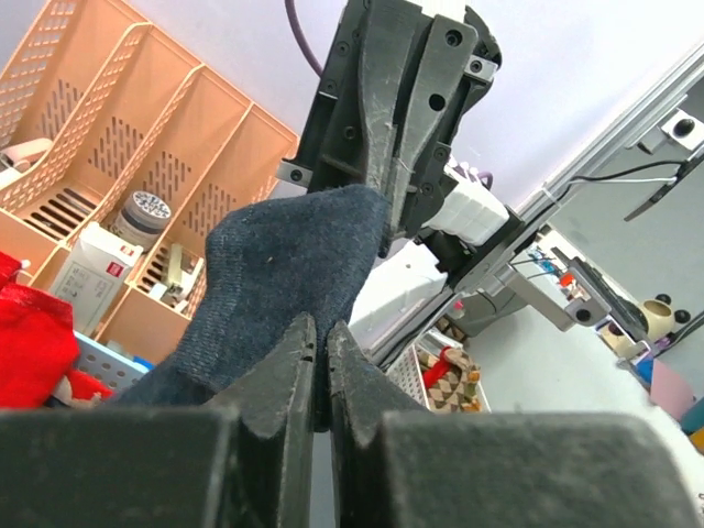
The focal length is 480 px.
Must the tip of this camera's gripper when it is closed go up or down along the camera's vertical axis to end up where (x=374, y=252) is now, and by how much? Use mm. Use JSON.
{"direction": "up", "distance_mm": 23}

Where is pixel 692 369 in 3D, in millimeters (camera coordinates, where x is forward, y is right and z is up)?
(2426, 1694, -524)

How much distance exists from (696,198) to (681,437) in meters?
1.675

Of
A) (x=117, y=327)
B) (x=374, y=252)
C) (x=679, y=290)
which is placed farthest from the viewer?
(x=679, y=290)

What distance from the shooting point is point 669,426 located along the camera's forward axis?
7.058 feet

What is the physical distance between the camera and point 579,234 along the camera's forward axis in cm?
359.7

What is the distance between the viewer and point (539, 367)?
2.824 metres

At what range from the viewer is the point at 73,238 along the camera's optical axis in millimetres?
503

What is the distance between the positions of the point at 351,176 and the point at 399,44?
0.061 metres

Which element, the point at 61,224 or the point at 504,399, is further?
the point at 504,399

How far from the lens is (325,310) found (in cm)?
14.2

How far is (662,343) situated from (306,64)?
106.18 inches

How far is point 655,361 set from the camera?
2.479 m

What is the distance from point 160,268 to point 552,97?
63.4 cm

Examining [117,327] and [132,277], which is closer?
[117,327]

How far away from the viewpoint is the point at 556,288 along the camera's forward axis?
902mm

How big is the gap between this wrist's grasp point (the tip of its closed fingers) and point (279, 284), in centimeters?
1.9

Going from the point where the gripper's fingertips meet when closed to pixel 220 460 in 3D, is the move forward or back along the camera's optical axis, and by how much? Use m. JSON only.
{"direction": "back", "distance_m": 0.115}

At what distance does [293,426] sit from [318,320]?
0.236 ft

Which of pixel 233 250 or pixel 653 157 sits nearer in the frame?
pixel 233 250

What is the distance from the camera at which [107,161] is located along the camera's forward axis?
68.1cm

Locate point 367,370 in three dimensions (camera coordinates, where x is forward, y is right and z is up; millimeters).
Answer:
(97, 3, -22)

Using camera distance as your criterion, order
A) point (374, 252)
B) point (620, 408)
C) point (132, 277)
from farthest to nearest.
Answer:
point (620, 408), point (132, 277), point (374, 252)

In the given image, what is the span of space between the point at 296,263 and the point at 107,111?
62.8 centimetres

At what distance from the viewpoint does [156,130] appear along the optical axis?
626 millimetres

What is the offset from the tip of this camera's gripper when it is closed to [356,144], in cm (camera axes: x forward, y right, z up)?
(7.8, 1.2, 7.6)

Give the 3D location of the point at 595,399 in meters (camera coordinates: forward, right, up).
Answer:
(2.466, 1.240, -0.694)
